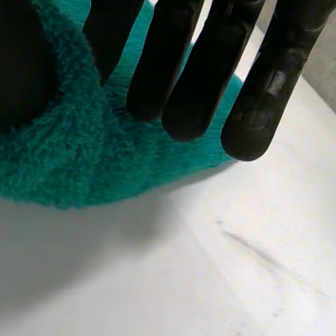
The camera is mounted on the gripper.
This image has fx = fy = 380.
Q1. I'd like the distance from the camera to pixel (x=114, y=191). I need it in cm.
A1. The depth is 15.9 centimetres.

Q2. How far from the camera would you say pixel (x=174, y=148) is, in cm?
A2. Looks like 20.2 centimetres.

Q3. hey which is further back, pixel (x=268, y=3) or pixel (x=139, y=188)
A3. Probably pixel (x=268, y=3).

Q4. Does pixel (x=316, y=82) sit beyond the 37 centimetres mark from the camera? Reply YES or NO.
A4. YES.

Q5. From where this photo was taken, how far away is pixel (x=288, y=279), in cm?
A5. Approximately 20.8 centimetres.

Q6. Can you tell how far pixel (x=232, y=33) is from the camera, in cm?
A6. Maybe 12.6 centimetres.

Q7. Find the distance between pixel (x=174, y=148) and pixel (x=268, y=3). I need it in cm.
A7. approx 56.0 centimetres

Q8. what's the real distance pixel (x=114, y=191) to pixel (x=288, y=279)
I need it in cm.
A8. Straight line: 11.0 centimetres.

